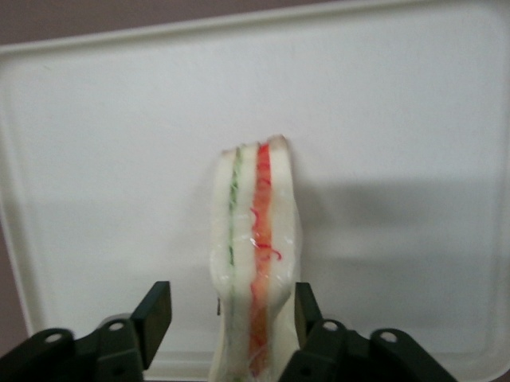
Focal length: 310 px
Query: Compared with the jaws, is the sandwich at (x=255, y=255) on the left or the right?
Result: right
